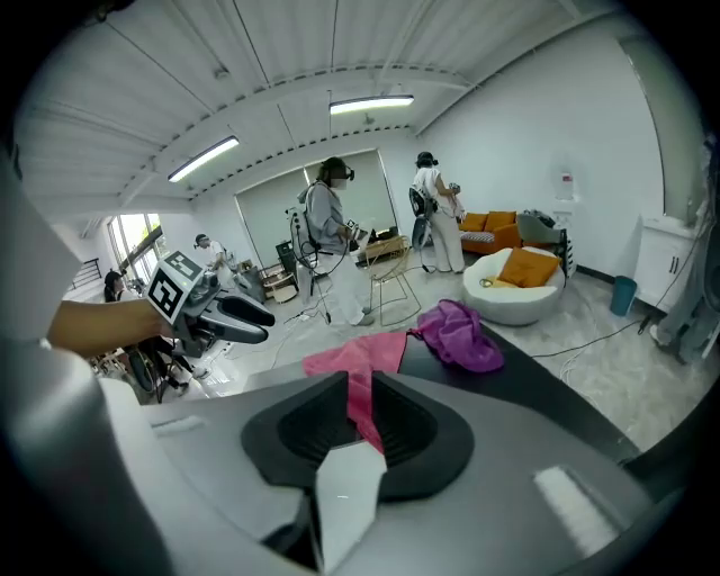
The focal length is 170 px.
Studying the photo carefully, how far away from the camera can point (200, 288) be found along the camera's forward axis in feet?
0.612

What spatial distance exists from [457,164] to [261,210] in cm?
439.7

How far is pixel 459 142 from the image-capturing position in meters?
2.320

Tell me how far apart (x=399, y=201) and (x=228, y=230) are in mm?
4278

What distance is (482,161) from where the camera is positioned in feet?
6.919

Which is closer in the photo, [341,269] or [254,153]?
[341,269]

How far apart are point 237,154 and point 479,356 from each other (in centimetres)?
407.2

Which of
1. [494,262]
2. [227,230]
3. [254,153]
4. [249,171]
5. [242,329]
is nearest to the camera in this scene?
[242,329]

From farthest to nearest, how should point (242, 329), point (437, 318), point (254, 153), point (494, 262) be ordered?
point (254, 153) → point (494, 262) → point (437, 318) → point (242, 329)

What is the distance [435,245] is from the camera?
90.48 inches

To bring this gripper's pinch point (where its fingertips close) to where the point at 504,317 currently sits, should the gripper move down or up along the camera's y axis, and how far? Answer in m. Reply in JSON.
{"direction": "down", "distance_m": 0.187}

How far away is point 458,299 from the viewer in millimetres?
1662

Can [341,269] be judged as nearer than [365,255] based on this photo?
Yes

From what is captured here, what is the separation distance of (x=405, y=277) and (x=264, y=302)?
3119mm

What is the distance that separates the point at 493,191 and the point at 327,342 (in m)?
3.406

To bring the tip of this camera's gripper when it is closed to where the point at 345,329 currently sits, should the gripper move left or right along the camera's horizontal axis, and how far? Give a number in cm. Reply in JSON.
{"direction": "left", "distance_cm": 12.4}

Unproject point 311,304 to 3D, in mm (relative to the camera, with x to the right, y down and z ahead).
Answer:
(-770, 275, 2733)

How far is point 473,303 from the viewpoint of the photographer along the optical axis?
137.3cm

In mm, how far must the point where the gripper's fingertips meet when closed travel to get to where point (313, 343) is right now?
1773

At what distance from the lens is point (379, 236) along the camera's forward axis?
160.31 inches

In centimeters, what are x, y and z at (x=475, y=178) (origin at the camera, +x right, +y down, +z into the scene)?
(213.3, -199.0, 241.8)

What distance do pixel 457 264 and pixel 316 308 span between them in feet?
7.030

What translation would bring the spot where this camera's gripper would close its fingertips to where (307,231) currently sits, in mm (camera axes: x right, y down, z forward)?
(-418, -531, 1264)

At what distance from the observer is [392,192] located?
375.4cm

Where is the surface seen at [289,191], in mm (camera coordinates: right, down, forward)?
(-1585, -2230, 3502)

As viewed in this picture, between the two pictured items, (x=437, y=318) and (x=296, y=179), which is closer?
(x=437, y=318)

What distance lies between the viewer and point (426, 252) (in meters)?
3.613
